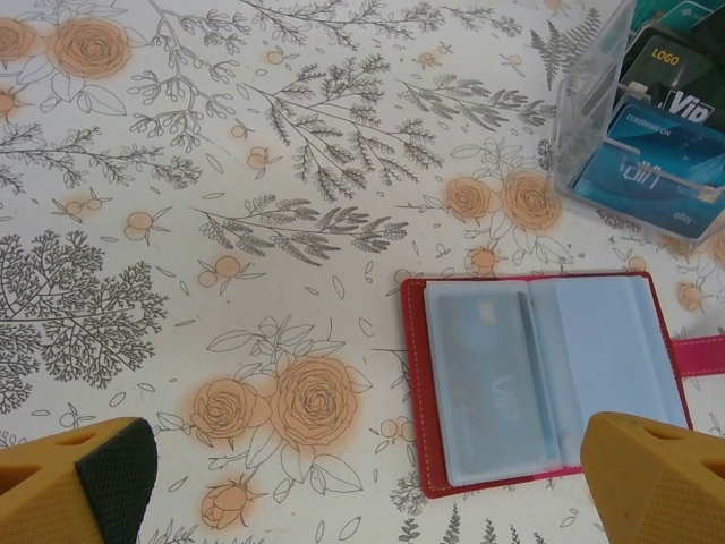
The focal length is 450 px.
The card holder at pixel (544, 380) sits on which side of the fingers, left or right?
Right.
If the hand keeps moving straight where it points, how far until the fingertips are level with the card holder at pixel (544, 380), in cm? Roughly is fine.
Approx. 12 centimetres.
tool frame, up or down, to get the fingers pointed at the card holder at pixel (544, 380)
Down.
